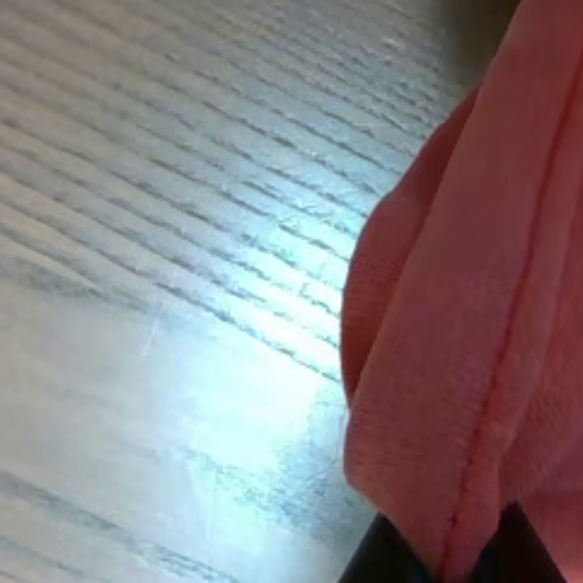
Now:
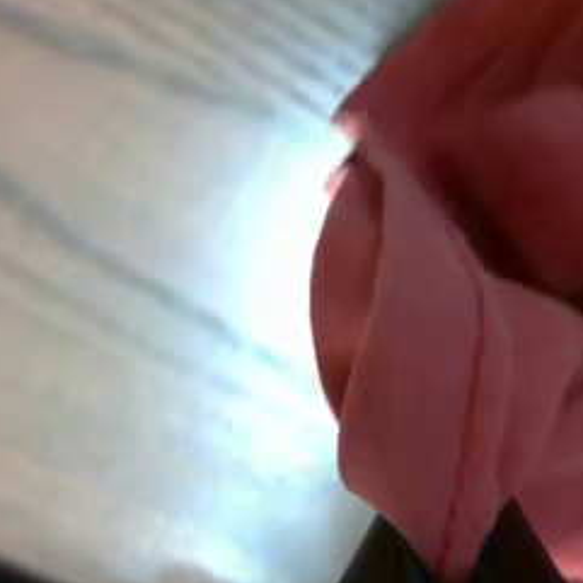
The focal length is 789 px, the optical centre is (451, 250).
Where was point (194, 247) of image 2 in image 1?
[75, 448]
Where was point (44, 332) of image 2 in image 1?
out of view
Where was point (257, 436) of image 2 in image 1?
out of view
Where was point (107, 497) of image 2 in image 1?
out of view
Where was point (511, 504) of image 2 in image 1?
on the gripper
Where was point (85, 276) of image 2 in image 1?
out of view
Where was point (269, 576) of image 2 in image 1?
out of view
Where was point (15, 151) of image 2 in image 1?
out of view
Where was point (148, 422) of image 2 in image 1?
out of view
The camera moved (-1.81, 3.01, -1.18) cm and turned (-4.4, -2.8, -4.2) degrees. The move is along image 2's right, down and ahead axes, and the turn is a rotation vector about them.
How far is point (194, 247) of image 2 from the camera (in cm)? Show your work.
Match in image 1: (75, 448)
Lens distortion: small
Without the rotation = (75, 448) rotated by (4.4, 2.8, 4.2) degrees = (116, 356)
Disparity in y = 356 - 247 = 109 px
Pixels from centre = 356 - 250 = 106 px
Depth = (focal length * move down - pixels from centre * move ahead) / disparity = (789 * 3.01 - 106 * (-1.18)) / 109 = (2374.89 - (-125.08)) / 109 = 2499.97 / 109 = 22.9 cm
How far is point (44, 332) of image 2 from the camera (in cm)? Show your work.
Match in image 1: out of view, so can't triangulate
Estimated depth: about 24.3 cm
